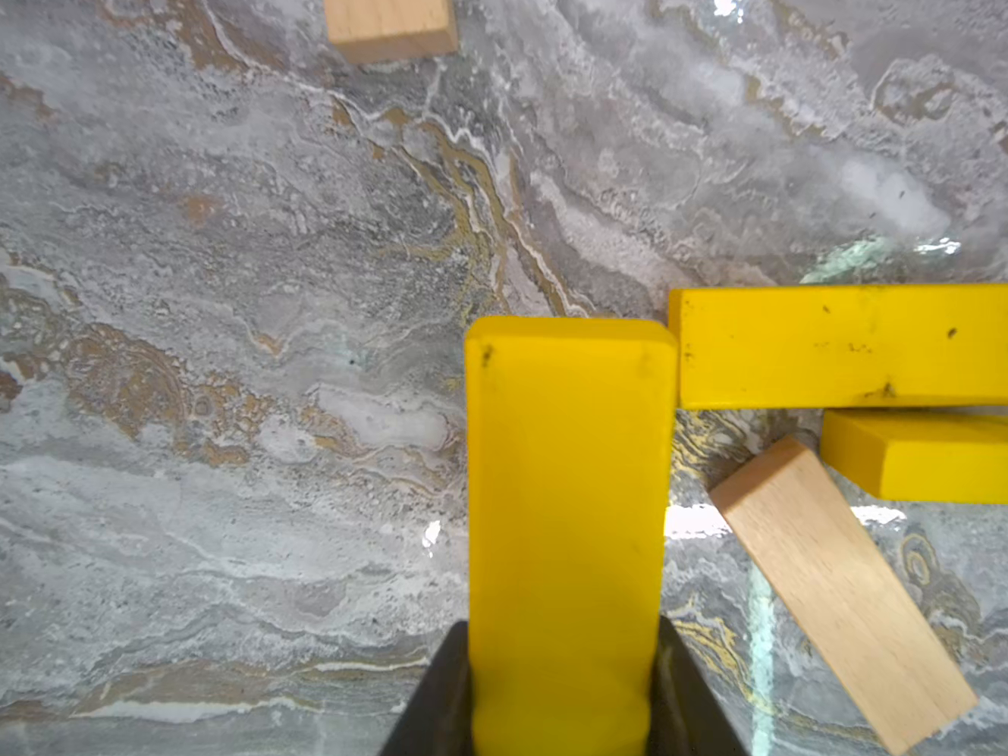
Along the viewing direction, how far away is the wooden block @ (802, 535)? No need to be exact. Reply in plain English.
The wooden block @ (802, 535) appears at a camera distance of 14 cm.
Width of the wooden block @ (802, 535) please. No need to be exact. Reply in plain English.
The span of the wooden block @ (802, 535) from edge to edge is 3 cm.
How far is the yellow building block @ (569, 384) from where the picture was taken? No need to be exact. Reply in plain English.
The range from the camera to the yellow building block @ (569, 384) is 7 cm.
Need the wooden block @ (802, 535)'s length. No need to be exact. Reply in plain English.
Judging from the image, the wooden block @ (802, 535) is about 9 cm long.
